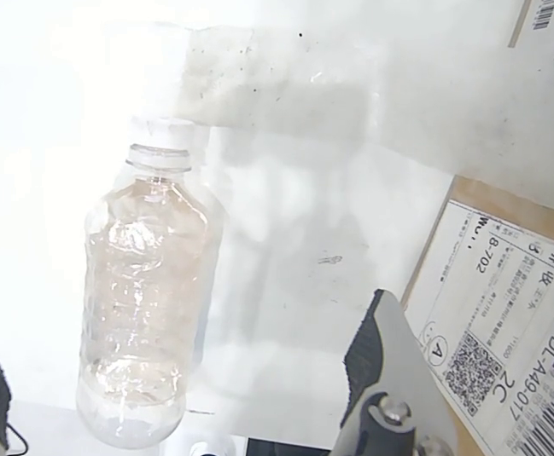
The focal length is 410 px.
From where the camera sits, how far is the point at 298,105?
222 mm

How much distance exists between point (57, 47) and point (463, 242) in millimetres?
226

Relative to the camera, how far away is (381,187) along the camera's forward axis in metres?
0.242

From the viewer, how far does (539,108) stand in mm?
203

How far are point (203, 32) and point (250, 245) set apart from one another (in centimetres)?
11.4

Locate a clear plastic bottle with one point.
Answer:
(144, 347)

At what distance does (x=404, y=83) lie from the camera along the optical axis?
8.86 inches

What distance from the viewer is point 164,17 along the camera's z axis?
20.1 centimetres

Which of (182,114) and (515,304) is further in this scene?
(182,114)

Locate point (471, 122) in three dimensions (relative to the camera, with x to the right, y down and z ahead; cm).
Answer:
(9.2, -5.0, 22.9)

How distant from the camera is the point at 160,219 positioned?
0.593 feet

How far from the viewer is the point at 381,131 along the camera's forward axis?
232 mm

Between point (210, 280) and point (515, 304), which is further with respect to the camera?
point (210, 280)

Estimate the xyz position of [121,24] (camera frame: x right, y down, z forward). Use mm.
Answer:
(-75, -102, 198)

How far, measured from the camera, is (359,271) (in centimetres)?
25.7

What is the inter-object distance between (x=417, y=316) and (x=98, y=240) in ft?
0.582

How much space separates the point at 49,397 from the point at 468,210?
29.2 centimetres

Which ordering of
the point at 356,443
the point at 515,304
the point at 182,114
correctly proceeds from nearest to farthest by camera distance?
1. the point at 356,443
2. the point at 515,304
3. the point at 182,114
